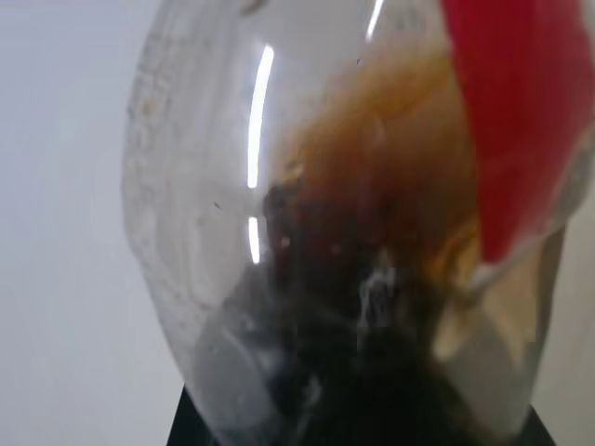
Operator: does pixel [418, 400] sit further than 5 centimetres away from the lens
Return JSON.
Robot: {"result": true}
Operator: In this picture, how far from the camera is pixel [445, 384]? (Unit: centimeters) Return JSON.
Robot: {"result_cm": 6.9}
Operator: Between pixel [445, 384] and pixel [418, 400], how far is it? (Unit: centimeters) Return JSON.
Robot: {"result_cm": 0.7}
